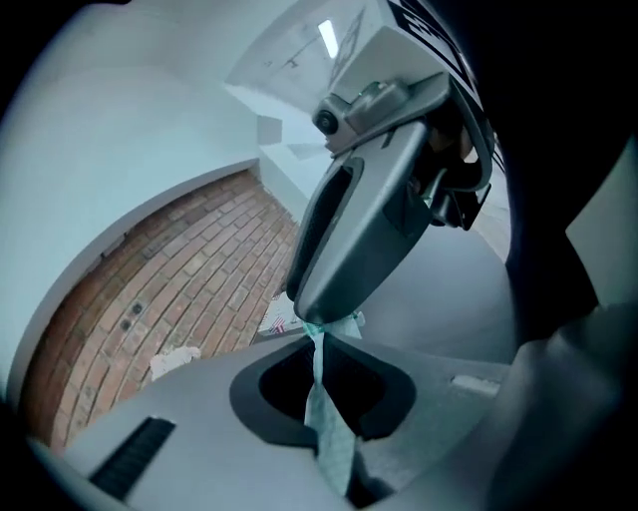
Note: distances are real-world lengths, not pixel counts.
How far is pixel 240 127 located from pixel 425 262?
4.196ft

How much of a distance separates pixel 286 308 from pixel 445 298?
452 mm

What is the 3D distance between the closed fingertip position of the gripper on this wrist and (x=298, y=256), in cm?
5.8

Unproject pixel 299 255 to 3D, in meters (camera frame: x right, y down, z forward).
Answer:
(-0.014, -0.001, 0.111)

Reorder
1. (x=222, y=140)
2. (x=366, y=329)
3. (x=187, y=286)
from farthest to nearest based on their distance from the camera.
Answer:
(x=222, y=140) → (x=187, y=286) → (x=366, y=329)

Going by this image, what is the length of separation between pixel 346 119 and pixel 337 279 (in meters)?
0.12

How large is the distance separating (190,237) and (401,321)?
0.81m

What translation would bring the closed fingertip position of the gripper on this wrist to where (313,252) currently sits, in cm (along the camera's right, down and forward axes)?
(-1.1, -5.7, 0.8)

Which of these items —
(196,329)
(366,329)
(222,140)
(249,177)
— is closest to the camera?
(366,329)

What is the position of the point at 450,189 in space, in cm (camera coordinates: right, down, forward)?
(10.2, -5.3, 8.8)

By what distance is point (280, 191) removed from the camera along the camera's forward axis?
42.04 inches

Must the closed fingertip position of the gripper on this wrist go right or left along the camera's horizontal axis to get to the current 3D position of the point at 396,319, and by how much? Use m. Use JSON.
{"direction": "right", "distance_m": 0.141}

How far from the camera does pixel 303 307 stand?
0.251 ft

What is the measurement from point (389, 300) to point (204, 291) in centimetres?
65.1

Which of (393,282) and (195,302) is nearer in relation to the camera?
(393,282)

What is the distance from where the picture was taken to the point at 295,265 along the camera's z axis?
0.11 metres

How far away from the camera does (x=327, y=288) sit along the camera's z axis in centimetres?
7.0

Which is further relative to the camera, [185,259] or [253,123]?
[253,123]

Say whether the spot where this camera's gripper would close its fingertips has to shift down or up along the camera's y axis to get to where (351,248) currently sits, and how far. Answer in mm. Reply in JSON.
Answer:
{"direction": "up", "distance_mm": 57}

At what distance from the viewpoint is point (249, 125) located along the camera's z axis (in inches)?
30.12

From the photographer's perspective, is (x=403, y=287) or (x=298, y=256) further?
(x=403, y=287)

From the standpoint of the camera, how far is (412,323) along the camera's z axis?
0.748ft

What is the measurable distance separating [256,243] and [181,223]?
394 mm

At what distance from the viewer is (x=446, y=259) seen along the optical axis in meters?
0.26

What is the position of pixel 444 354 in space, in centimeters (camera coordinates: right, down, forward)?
(18.3, 14.2, 15.6)

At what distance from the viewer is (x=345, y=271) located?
0.07 m

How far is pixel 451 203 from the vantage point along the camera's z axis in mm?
96
